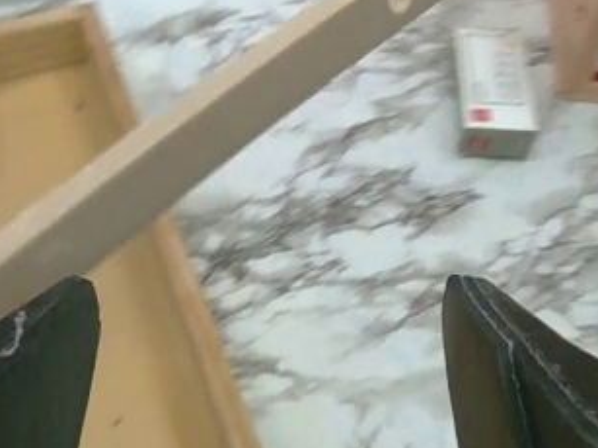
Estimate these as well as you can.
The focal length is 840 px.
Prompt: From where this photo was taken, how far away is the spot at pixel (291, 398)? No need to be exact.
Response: 535 millimetres

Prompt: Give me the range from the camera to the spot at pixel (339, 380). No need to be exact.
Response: 542 millimetres

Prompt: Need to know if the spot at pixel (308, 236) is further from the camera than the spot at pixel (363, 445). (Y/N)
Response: Y

